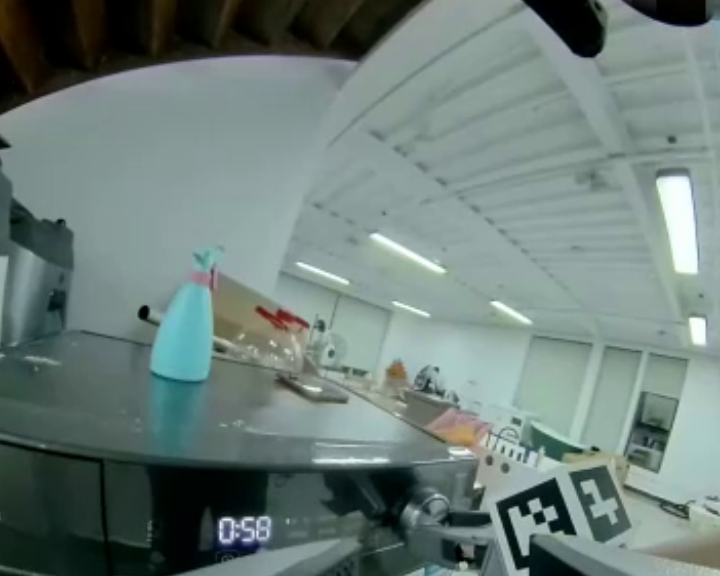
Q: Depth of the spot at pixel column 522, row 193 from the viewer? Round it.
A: about 2.6 m
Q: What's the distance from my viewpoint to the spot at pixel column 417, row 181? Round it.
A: about 3.0 m
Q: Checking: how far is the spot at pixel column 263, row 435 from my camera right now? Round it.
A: about 0.3 m
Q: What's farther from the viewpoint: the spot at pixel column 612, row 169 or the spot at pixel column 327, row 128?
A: the spot at pixel column 327, row 128
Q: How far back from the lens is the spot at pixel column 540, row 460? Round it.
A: about 2.2 m
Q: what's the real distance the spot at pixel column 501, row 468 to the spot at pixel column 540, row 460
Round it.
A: about 0.4 m
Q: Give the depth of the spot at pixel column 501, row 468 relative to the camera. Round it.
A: about 2.4 m
